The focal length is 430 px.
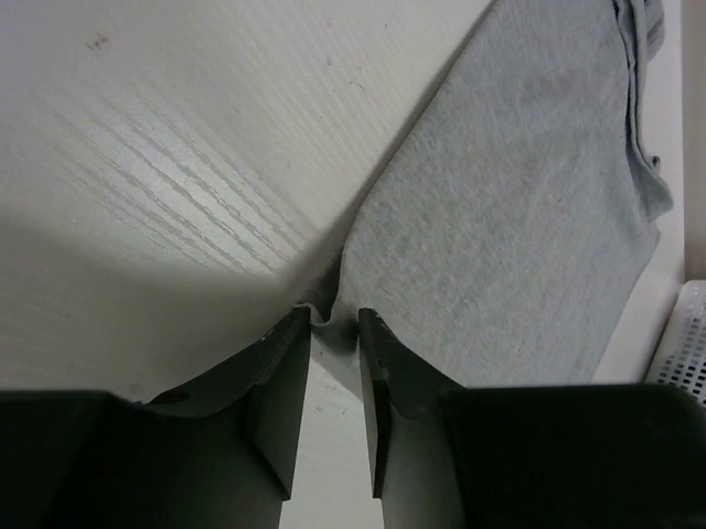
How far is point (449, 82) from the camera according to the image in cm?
17.5

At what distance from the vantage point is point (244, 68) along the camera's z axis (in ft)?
0.389

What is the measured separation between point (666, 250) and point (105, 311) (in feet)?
2.095

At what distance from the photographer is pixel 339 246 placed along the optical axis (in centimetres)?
15.8

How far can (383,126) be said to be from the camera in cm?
15.8

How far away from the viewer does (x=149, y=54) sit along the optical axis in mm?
102

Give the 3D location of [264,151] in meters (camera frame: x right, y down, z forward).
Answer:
(-0.024, -0.036, 0.129)

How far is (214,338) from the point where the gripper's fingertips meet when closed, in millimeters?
40

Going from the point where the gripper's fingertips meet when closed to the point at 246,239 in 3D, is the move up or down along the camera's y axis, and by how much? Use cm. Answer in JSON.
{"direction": "up", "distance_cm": 2.6}

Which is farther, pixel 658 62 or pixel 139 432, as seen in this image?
pixel 658 62

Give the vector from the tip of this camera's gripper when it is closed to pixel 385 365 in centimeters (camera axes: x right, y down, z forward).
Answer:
(1.3, 0.3, -5.8)

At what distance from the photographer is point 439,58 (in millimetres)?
172

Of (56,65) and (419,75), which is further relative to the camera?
(419,75)

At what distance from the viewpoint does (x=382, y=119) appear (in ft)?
0.516

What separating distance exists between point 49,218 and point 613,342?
0.518 metres

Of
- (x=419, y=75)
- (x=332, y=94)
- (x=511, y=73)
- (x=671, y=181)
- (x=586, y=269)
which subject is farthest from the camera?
(x=671, y=181)

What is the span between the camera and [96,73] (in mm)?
96

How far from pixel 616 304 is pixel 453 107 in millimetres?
339

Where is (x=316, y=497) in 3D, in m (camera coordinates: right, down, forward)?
(-0.012, 0.098, 0.184)

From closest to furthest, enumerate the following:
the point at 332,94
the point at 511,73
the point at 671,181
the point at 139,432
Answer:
the point at 139,432 → the point at 332,94 → the point at 511,73 → the point at 671,181

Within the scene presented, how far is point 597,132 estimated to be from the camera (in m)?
0.276

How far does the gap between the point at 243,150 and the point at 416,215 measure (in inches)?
3.27

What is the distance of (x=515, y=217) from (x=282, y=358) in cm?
17.9

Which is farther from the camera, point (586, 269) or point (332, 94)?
point (586, 269)

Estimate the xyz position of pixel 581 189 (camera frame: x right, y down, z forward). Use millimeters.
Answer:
(158, -54, 284)

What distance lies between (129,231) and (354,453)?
14.0cm

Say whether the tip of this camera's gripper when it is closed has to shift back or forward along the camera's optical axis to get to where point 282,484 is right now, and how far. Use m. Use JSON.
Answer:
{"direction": "back", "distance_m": 0.044}
